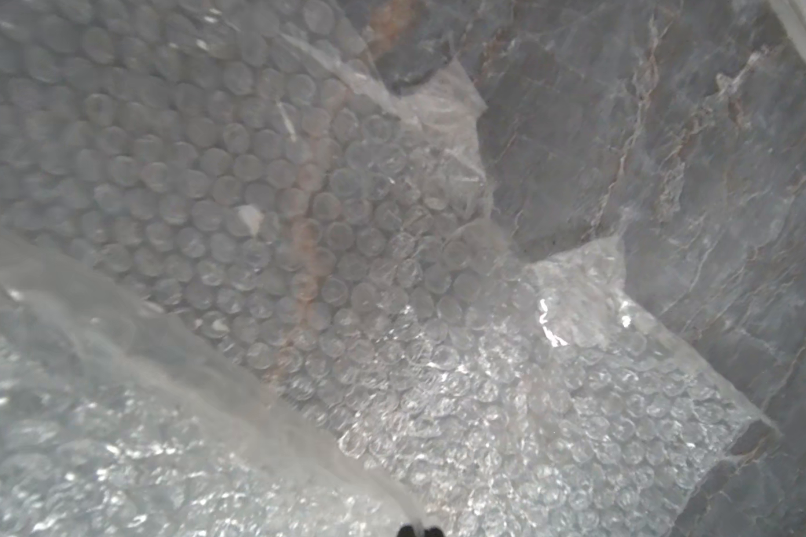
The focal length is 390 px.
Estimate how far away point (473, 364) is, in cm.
14.8
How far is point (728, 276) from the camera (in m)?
0.153
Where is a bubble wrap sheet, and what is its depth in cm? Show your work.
Position in the image: (169, 124)
Edges: (221, 351), (457, 68)
Size in the image = sqrt((457 - 221)^2 + (351 - 68)^2) = 368 px
Physical size ≈ 12.4 cm
Distance = focal length * physical size / size in the image = 390 * 12.4 / 368 = 13.1 cm
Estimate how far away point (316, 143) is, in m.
0.133
